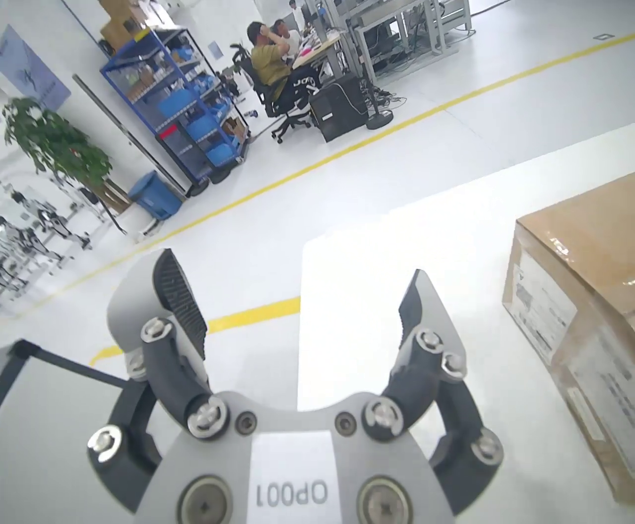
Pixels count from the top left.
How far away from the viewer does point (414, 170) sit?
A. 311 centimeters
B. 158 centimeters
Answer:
B
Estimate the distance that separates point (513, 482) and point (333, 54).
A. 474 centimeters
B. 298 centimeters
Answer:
B
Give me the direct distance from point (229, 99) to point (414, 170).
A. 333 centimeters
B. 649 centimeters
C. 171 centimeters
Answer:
A
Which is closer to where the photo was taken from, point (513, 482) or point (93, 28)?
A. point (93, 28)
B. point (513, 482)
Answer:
B
